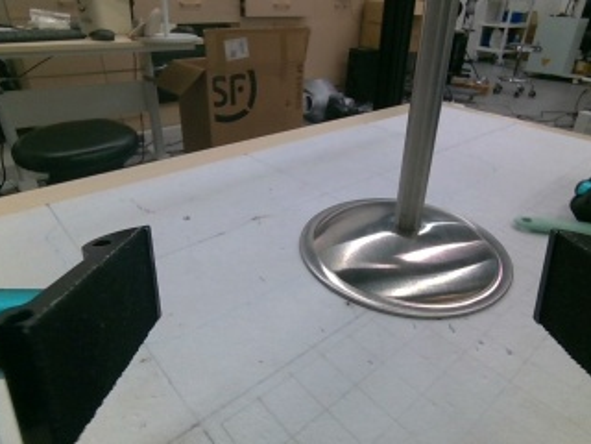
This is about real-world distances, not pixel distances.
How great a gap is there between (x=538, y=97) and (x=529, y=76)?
0.68 m

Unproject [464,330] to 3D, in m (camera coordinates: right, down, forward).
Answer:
(0.096, 0.062, 0.225)

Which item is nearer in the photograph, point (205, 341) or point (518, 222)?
point (205, 341)

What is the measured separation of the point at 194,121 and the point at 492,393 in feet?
5.00

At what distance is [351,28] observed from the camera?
2.80 metres

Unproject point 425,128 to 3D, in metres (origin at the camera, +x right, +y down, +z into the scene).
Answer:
(0.083, -0.060, 0.254)

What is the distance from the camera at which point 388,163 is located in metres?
0.45

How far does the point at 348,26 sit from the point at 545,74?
80.84 inches

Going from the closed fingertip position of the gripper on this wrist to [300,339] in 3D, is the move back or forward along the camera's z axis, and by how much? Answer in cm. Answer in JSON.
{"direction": "forward", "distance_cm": 10.4}

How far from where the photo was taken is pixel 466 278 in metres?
0.26

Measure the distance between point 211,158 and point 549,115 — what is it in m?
2.89

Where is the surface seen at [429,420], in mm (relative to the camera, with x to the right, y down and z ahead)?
(60, 88, 176)

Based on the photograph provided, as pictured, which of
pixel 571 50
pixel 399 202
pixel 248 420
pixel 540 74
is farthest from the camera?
pixel 540 74

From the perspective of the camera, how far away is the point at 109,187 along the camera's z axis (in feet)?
1.23

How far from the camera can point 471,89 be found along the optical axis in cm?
319.7

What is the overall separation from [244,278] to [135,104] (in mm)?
1459

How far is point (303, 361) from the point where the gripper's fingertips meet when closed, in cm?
11.1

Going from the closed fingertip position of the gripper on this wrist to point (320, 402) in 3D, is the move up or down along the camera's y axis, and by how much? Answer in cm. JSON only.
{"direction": "down", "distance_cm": 7.5}

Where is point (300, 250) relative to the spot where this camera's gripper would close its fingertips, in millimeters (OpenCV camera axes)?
(-9, 13, 176)

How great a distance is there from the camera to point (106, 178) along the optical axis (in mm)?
394

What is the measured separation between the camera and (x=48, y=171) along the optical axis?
3.256ft

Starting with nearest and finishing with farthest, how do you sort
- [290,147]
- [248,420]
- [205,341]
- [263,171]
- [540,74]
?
[248,420]
[205,341]
[263,171]
[290,147]
[540,74]

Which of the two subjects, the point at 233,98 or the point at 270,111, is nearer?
the point at 233,98

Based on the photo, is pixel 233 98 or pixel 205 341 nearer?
pixel 205 341

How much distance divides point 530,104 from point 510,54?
1.06m

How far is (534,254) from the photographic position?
29.7 cm

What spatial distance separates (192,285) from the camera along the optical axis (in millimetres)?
254
